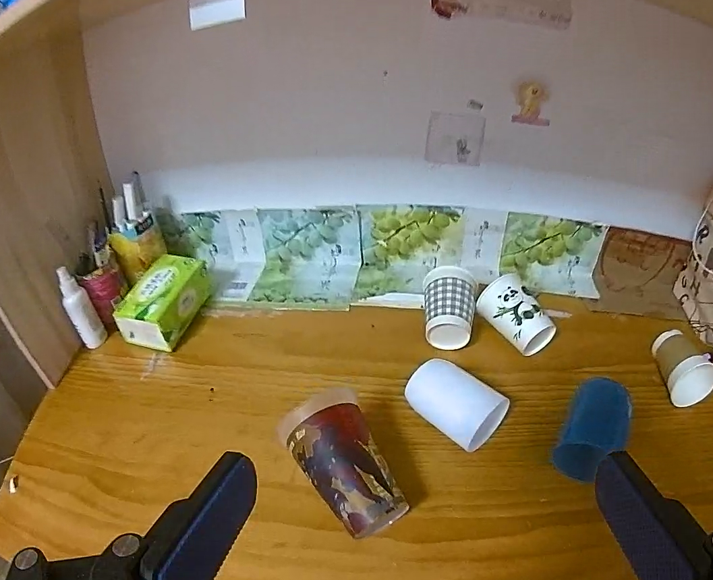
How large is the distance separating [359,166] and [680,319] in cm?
53.1

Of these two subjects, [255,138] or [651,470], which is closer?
[651,470]

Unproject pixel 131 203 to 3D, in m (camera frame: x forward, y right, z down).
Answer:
(0.538, -0.334, -0.133)

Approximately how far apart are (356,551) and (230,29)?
0.595 meters

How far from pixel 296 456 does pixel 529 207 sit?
1.427 feet

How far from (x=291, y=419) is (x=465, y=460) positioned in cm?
17.2

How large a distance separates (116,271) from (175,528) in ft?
1.878

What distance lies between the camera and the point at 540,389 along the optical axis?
1.385ft

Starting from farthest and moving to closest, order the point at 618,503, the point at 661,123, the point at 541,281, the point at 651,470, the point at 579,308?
the point at 541,281
the point at 579,308
the point at 661,123
the point at 651,470
the point at 618,503

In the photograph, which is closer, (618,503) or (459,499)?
(618,503)

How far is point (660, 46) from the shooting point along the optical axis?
345 mm

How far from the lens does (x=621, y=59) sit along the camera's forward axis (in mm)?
374

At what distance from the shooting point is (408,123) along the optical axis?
19.35 inches

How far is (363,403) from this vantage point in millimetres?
430

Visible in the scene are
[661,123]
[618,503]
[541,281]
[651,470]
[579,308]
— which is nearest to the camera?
[618,503]

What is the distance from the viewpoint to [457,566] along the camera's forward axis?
28.2 centimetres

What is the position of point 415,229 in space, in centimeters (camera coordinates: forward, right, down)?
(58.4, 8.2, -8.7)

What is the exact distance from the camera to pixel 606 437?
30.1 cm

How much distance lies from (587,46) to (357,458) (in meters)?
0.513

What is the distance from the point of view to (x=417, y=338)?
502mm

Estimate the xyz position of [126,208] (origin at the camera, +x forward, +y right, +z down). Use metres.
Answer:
(0.545, -0.347, -0.128)

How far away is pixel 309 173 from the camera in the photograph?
21.85 inches

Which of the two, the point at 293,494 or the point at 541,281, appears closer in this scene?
the point at 293,494
